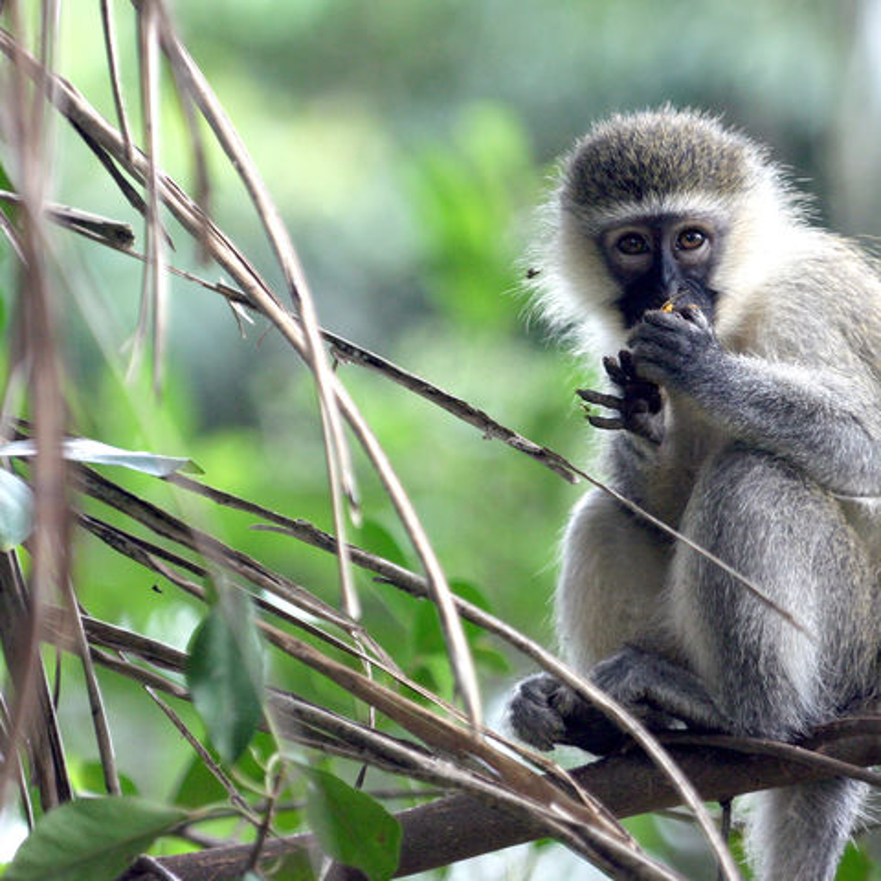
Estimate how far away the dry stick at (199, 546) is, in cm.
329.5
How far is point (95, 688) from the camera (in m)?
3.26
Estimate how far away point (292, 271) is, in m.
2.71
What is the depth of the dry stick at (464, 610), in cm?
302.5
